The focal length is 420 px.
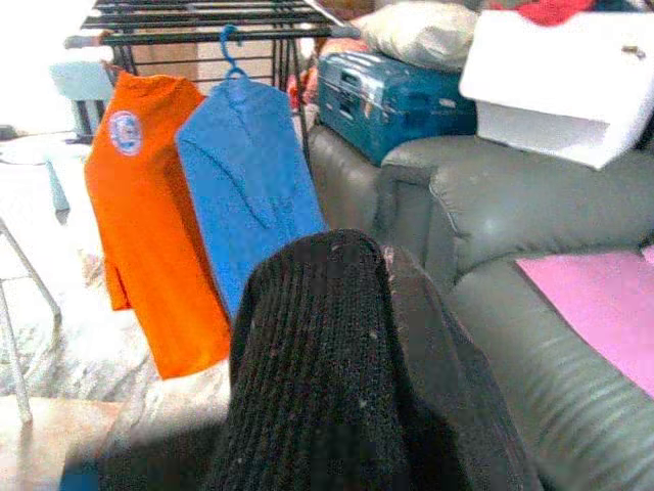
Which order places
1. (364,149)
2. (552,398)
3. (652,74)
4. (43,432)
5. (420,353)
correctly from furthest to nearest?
1. (364,149)
2. (43,432)
3. (652,74)
4. (552,398)
5. (420,353)

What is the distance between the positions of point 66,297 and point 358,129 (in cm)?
103.9

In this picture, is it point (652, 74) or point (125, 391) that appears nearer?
point (652, 74)

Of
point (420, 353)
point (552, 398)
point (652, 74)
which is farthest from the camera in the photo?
point (652, 74)

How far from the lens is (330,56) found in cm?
134.2

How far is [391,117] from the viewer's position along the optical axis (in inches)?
40.64

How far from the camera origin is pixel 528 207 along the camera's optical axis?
2.564 ft

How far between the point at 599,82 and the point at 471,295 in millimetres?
470

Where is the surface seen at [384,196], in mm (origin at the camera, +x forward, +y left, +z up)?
(1061, -146, 114)

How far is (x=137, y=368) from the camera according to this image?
3.464 ft

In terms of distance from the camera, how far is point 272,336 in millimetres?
69

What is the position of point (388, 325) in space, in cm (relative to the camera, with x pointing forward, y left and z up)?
(6.8, -1.0, -1.4)

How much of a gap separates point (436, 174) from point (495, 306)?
301 millimetres

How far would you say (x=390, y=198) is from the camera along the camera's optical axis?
1.042 m

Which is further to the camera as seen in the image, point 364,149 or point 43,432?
point 364,149

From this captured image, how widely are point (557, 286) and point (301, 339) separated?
756 millimetres

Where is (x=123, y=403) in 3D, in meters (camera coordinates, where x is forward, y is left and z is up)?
(0.971, 0.485, -0.384)

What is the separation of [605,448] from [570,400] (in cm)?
6.5

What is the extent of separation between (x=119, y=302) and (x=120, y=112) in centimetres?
33.5

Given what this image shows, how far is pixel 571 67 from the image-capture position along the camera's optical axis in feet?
2.614

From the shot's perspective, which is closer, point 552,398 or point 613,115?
point 552,398

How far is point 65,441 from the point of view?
2.926 feet

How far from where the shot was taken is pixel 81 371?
3.425ft
